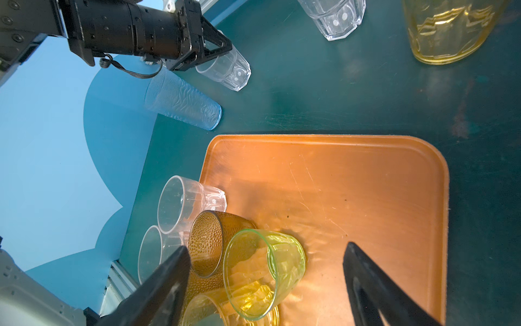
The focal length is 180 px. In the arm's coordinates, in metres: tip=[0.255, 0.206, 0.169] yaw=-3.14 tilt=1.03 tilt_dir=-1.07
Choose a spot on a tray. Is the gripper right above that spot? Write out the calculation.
Tray: pixel (366, 197)
Where the gripper would land: (345, 239)
Offset right in the picture ≈ 0.030 m
Offset up in the picture ≈ 0.040 m
Picture right, in the arm's axes = (cos(yaw), sin(yaw)) = (cos(-3.14), sin(-3.14)) = (-1.000, -0.002)
Picture up, in the arm's axes = (-sin(yaw), cos(yaw)) = (0.002, -1.000)
Move = offset right × picture right + offset up × picture up = 0.030 × (-1.000, -0.002) + 0.040 × (0.002, -1.000) = (-0.030, -0.040) m
Target = tip + move = (0.255, 0.206) + (-0.030, -0.040) = (0.225, 0.166) m
Length of the move = √((-0.030)² + (-0.040)²) = 0.050 m
Lined up (within 0.02 m)? 0.050 ≥ 0.02, so no
